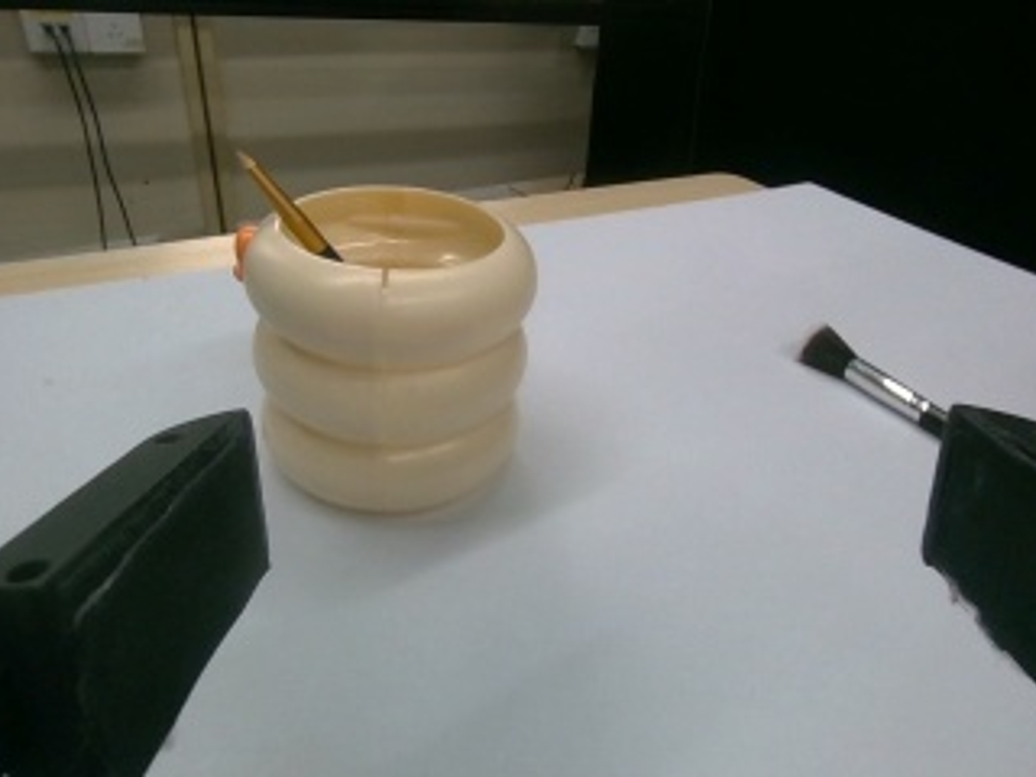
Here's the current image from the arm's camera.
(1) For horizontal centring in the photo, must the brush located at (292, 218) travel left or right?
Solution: right
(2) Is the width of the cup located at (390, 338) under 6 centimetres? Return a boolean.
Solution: False
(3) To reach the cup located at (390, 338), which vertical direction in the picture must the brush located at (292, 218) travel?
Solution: down
